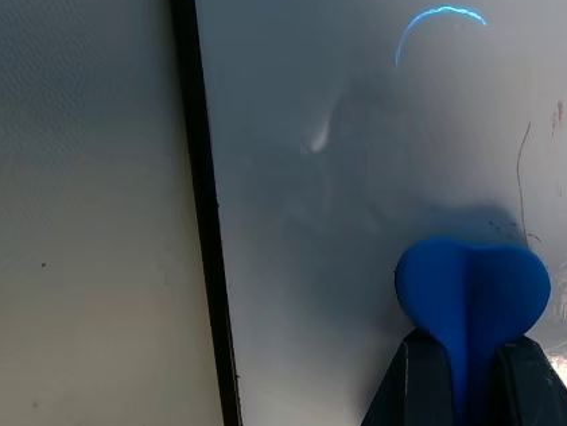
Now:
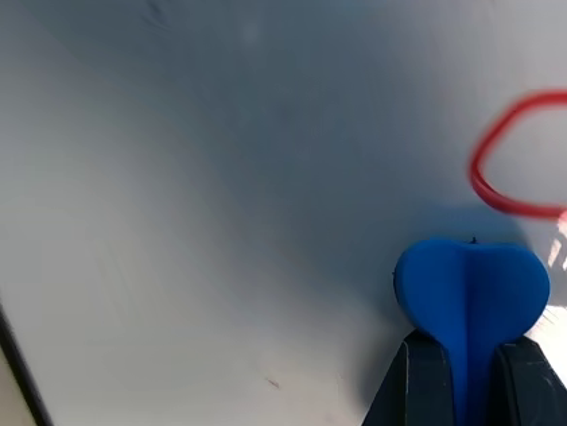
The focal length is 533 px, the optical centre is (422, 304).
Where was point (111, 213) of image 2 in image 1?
[343, 424]
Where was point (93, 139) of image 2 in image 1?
[345, 364]
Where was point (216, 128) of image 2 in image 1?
hidden
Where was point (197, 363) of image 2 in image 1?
out of view
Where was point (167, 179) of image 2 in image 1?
hidden
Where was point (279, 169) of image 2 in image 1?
hidden
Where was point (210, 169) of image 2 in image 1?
hidden
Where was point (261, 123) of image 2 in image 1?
hidden
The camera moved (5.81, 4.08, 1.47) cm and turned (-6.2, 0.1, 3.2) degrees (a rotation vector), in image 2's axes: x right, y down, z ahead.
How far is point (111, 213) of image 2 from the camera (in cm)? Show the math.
Match in image 1: (343, 424)
Lens distortion: small
Without the rotation = (343, 424) rotated by (6.2, -0.1, -3.2) degrees = (349, 369)
Parallax in x = 349 - 111 = 238 px
Pixels from centre = 349 - 422 = -73 px
Depth = (focal length * move right - pixels from centre * move ahead) / parallax = (533 * 5.81 - (-73) * 1.47) / 238 = (3096.73 - (-107.31)) / 238 = 3204.04 / 238 = 13.5 cm
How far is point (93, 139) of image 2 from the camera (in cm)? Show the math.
Match in image 1: (345, 364)
Lens distortion: small
Without the rotation = (345, 364) rotated by (6.2, -0.1, -3.2) degrees = (346, 310)
Parallax in x = 346 - 93 = 253 px
Pixels from centre = 346 - 422 = -76 px
Depth = (focal length * move right - pixels from centre * move ahead) / parallax = (533 * 5.81 - (-76) * 1.47) / 253 = (3096.73 - (-111.72)) / 253 = 3208.45 / 253 = 12.7 cm
